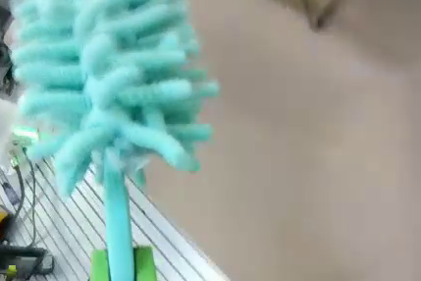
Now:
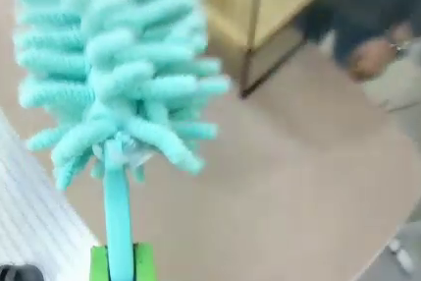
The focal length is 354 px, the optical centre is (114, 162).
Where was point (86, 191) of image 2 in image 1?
[166, 176]
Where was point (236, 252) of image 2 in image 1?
[348, 217]
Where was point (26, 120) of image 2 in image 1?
hidden
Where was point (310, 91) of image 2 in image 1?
[390, 2]
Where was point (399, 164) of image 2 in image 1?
out of view
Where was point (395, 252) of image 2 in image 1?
out of view
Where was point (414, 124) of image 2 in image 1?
out of view
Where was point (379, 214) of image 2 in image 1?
out of view
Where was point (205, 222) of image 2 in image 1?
[305, 186]
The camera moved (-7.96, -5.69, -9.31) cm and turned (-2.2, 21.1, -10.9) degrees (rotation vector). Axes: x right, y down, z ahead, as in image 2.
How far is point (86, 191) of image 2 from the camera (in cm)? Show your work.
In image 1: (166, 176)
Lens distortion: small
With the camera's turn undone = (166, 176) rotated by (2.2, -21.1, 10.9) degrees = (32, 160)
Disparity in x = 32 − 86 = -54 px
Pixels from centre = 32 − 114 = -82 px
Depth = (focal length × move right − pixels from centre × move ahead) / disparity = (354 × (-7.96) − (-82) × (-9.31)) / (-54) = (-2817.84 − 763.42) / (-54) = -3581.26 / (-54) = 66.3 cm
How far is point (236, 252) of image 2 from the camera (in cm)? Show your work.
In image 1: (348, 217)
Lens distortion: too large to triangulate
Depth by eye ≈ 56.7 cm
